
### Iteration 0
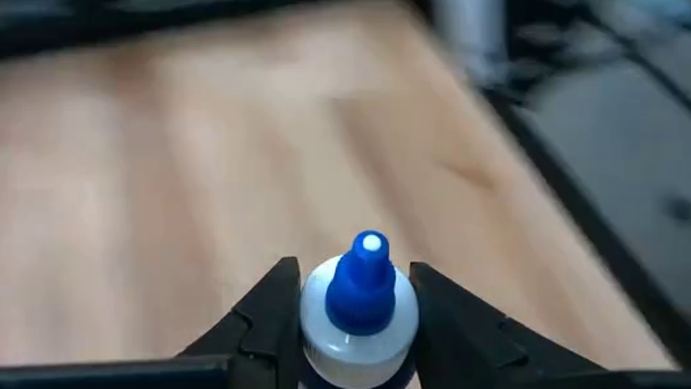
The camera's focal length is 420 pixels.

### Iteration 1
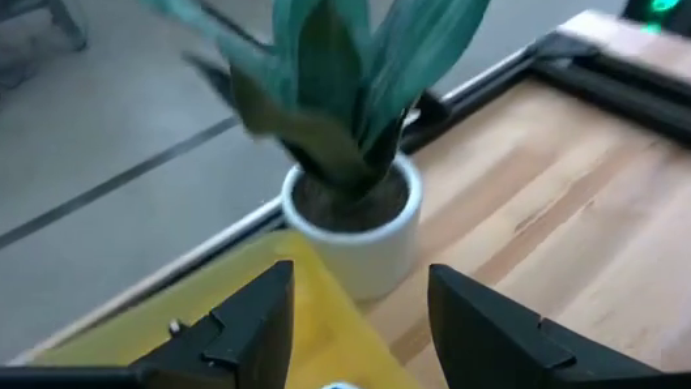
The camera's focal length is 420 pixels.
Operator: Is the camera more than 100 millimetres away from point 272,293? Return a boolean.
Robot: false
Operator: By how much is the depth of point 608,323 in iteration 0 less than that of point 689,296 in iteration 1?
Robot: 95 millimetres
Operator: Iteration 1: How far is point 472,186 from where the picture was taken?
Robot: 385 millimetres
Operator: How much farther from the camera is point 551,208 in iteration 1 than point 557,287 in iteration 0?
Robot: 151 millimetres
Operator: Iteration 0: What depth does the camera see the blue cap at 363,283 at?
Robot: 78 millimetres
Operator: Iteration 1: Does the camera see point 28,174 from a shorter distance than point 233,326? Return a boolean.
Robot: false
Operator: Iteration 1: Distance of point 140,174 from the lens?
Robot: 1535 millimetres
